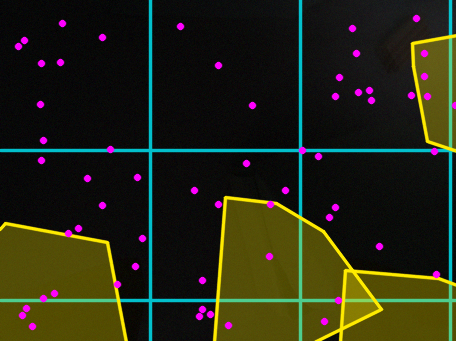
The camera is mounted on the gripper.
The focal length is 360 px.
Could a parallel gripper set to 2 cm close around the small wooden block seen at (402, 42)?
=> No.
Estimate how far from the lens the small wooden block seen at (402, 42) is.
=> 34.0 cm.
